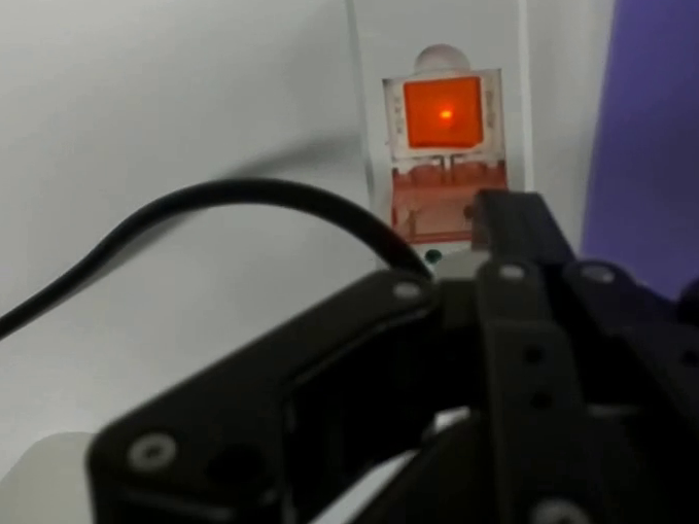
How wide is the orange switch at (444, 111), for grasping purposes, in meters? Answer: 0.022 meters
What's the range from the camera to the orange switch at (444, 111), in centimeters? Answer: 21.3 centimeters
